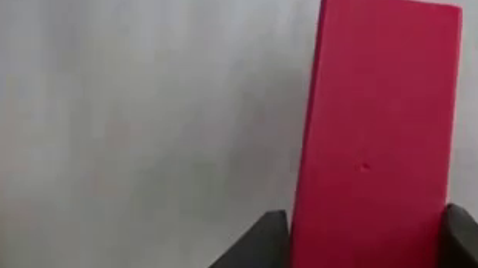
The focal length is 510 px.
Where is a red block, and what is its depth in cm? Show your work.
Pixel: (383, 90)
Edge pixels: (306, 131), (449, 150)
Apparent size = √((449 - 306)² + (150 - 131)²) = 144 px
Physical size ≈ 2.8 cm
Depth = focal length × physical size / apparent size = 510 × 2.8 / 144 = 9.9 cm
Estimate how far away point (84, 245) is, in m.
0.143
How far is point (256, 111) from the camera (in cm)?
14.1
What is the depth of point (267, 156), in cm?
14.2
